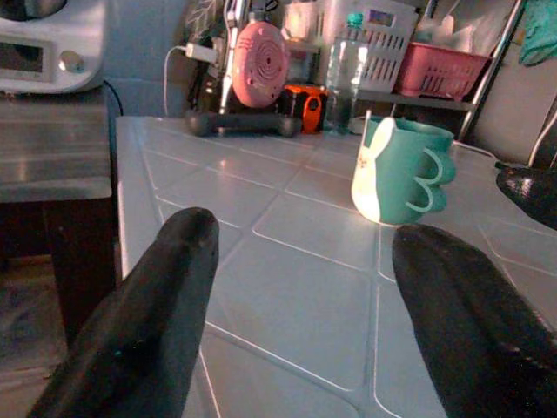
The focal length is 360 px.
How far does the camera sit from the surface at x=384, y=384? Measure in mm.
Approx. 176 mm
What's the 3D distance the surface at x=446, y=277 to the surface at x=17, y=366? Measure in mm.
Approx. 879 mm
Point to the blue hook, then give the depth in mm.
Can't see any blue hook
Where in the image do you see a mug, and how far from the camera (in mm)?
x=399, y=171, 313 mm
